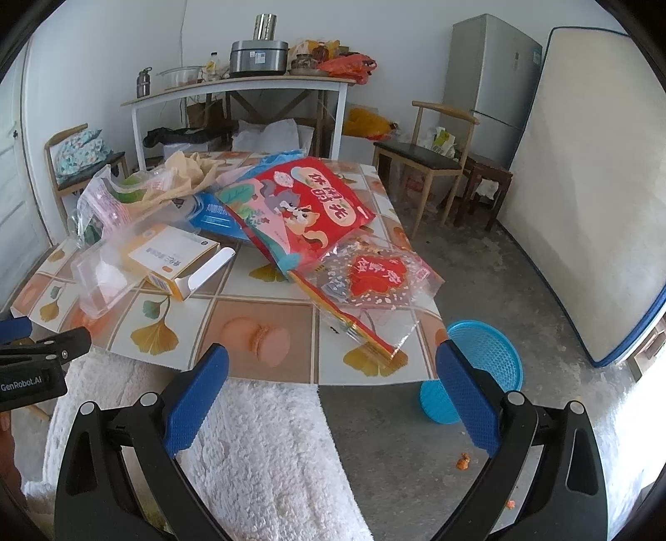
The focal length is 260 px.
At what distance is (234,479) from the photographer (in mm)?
131

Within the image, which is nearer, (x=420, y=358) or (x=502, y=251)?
(x=420, y=358)

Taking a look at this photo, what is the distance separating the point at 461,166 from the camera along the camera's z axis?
3.828 ft

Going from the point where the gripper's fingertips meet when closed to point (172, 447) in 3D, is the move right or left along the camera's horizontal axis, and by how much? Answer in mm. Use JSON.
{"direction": "left", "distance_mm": 47}

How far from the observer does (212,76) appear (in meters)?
1.14

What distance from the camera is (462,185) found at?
135.8cm

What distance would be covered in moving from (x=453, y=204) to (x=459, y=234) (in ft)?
0.83

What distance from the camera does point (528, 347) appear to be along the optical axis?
775mm

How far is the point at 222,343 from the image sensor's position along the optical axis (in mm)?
191

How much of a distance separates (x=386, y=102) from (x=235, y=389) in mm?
2470

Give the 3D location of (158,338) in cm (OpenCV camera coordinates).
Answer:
(-15.1, 5.5, 18.3)

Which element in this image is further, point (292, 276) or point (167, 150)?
point (167, 150)

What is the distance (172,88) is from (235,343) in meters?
1.54

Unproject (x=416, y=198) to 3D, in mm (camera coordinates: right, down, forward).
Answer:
(576, -511, 1584)

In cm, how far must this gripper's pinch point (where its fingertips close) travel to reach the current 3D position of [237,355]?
9.6

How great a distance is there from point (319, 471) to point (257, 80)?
1.22 metres

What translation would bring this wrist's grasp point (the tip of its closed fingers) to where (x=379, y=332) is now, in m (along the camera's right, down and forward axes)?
(0.041, 0.013, 0.084)

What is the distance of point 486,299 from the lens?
3.198 ft

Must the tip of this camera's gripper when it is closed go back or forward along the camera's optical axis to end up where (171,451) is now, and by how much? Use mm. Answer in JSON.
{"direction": "back", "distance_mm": 80}

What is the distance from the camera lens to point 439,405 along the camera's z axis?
0.54m

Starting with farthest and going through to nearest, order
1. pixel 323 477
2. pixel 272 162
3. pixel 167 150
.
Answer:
1. pixel 167 150
2. pixel 272 162
3. pixel 323 477

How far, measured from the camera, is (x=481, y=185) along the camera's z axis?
4.158 ft

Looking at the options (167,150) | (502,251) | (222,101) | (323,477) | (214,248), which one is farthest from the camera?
(222,101)

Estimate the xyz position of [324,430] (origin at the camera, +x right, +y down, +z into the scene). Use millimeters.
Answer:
(-5, 125, 179)

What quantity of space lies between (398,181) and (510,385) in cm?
139.1

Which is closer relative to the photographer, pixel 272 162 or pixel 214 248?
pixel 214 248

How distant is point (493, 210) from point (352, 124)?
129.7cm
